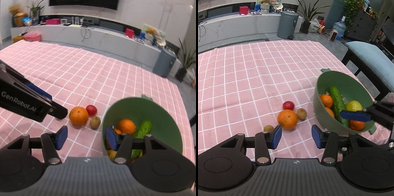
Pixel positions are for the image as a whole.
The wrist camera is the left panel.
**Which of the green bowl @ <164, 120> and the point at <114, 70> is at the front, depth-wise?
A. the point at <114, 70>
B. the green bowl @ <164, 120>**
B.

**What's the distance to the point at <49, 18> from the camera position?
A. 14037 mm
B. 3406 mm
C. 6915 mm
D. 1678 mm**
D.

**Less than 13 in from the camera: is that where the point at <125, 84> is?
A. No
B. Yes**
A.

